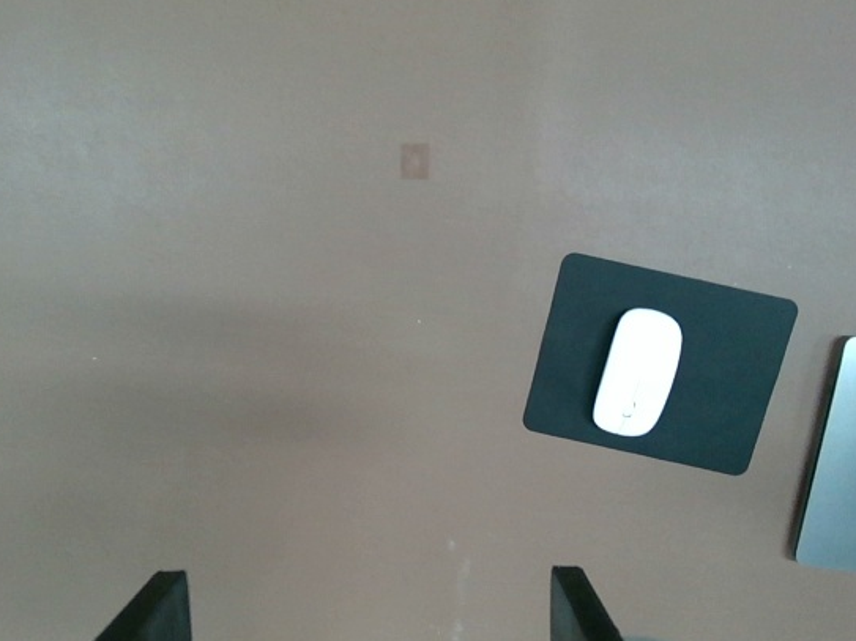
(1) How far left or right should I steer the arm to line up with the mouse at x=637, y=372 in inches?
Solution: Right: 7.9 inches.
(2) How far ahead of the fingertips, along the gripper's axis, is the mouse at x=637, y=372 in inches?
Solution: Roughly 13.9 inches.
(3) How much up or down, in tool terms, separates the jaws' aim from the mouse at x=637, y=372 in inches?
Solution: Up: 0.4 inches.
